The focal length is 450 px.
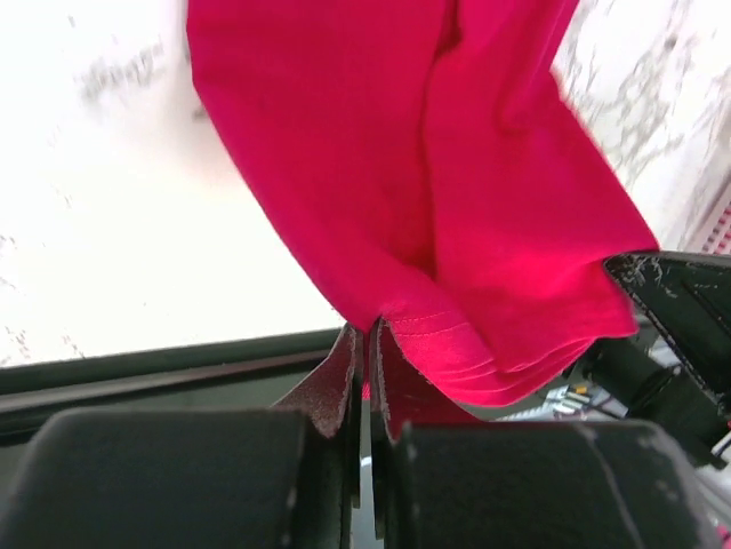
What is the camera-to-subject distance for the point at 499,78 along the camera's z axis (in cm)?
24.8

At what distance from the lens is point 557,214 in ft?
0.771

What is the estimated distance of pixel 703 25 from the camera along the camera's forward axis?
1.103ft

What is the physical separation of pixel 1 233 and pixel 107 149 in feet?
0.201

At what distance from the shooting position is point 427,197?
0.793ft

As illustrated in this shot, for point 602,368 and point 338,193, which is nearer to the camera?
point 338,193

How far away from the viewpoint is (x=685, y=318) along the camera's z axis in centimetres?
21.1

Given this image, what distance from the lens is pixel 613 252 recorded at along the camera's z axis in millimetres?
228

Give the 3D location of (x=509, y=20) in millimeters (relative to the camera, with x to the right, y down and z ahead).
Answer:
(76, -141, 245)

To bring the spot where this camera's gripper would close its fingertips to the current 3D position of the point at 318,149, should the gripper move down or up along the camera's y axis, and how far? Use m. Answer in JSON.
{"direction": "up", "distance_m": 0.081}

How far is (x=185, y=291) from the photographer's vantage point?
0.838ft

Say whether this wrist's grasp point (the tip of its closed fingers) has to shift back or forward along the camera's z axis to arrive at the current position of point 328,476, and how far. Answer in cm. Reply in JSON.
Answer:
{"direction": "back", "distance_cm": 10.0}

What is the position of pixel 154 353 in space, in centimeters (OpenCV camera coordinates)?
(-13.1, 4.7, 26.9)

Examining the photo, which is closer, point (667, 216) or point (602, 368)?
point (667, 216)

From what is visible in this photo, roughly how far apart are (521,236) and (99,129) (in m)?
0.208

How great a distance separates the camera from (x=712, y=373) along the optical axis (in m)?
0.205

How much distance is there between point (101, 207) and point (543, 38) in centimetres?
24.9

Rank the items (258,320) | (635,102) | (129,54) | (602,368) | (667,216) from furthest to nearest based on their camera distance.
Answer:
(602,368)
(667,216)
(635,102)
(258,320)
(129,54)

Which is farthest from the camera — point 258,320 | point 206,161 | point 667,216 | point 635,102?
point 667,216

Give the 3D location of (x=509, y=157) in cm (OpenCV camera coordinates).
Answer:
(7.5, -6.5, 24.2)

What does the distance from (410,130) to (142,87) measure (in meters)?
0.133

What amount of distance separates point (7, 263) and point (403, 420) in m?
0.225

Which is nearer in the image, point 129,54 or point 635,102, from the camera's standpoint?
point 129,54

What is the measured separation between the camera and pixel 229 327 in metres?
0.282

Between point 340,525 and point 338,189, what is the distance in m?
0.174

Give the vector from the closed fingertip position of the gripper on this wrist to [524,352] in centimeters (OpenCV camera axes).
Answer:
(7.4, 1.7, 6.1)

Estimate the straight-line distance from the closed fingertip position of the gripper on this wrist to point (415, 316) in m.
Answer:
0.035
